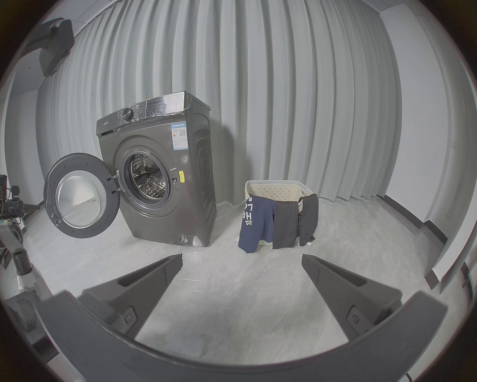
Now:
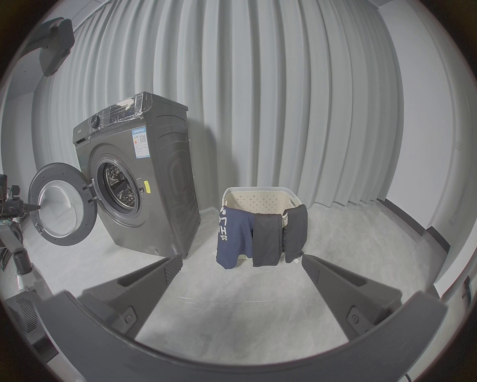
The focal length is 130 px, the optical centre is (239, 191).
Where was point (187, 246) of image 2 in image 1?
[208, 235]
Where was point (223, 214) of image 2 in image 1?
[250, 201]
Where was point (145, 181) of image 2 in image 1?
[180, 171]
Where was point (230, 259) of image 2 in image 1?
[252, 244]
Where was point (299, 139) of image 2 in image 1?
[307, 139]
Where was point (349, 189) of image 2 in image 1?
[351, 185]
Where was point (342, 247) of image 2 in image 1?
[347, 235]
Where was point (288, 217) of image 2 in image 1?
[302, 203]
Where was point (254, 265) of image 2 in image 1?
[274, 247]
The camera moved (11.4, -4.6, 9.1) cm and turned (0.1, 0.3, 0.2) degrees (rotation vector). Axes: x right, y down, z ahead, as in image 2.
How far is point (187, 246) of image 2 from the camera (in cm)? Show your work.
Same point in image 1: (208, 235)
Lens distortion: too large to triangulate
Estimated depth ≈ 71.7 cm
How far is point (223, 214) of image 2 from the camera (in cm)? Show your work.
Same point in image 1: (250, 201)
Lens distortion: small
Without the rotation = (250, 201) rotated by (-0.1, -0.3, -0.2) degrees = (249, 201)
Parallax in x = 249 - 223 = 26 px
Pixels from centre = 249 - 239 = 10 px
Depth = (focal length × move right - pixels from centre × move ahead) / parallax = (130 × 11.4 - 10 × 9.1) / 26 = (1482 - 91) / 26 = 1391 / 26 = 53.5 cm
